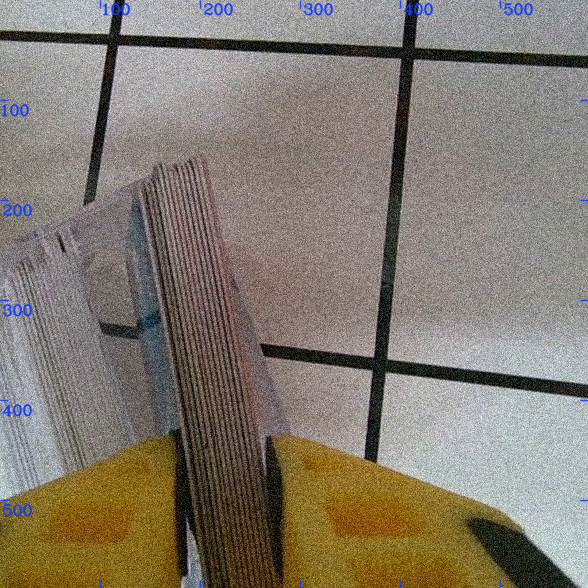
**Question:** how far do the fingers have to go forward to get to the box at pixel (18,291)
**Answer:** Approx. 3.1 cm.

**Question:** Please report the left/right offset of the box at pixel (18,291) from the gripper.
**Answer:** 4.5 cm left.

